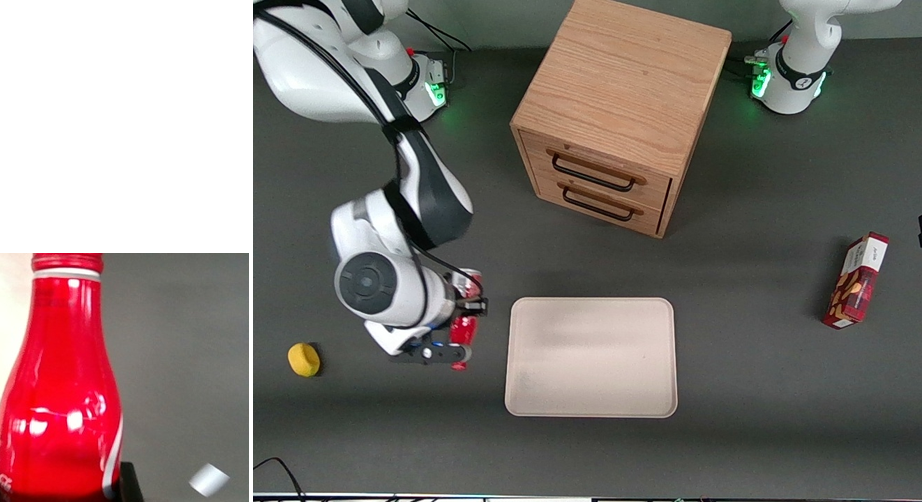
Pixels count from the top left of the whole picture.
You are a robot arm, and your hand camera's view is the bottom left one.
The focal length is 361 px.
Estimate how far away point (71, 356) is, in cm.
12.7
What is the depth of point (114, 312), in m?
0.318
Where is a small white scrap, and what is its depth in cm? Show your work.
Position in the image: (207, 478)
Edges: (197, 492), (219, 469)
Size in pixels = √((219 - 197)² + (492 - 469)²) = 32 px
True size ≈ 3.1 cm
Distance = focal length × true size / size in pixels = 361 × 3.1 / 32 = 35.0 cm
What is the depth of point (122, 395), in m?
0.332
